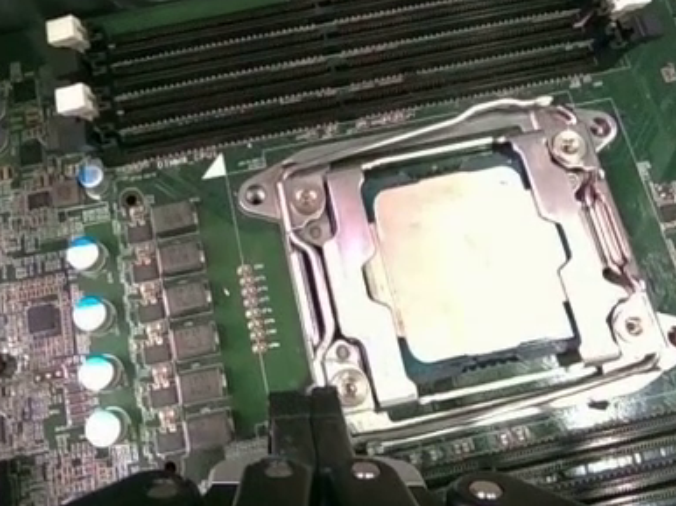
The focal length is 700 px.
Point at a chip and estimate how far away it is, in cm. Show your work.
Location: (181, 258)
Edges: (157, 262), (202, 253)
Size in the image = sqrt((202 - 157)**2 + (262 - 253)**2) = 46 px
Real size ~ 1.1 cm
Distance from the camera = focal length * real size / size in the image = 700 * 1.1 / 46 = 16.7 cm
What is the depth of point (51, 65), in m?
0.178
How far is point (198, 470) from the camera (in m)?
0.161
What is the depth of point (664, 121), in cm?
18.7
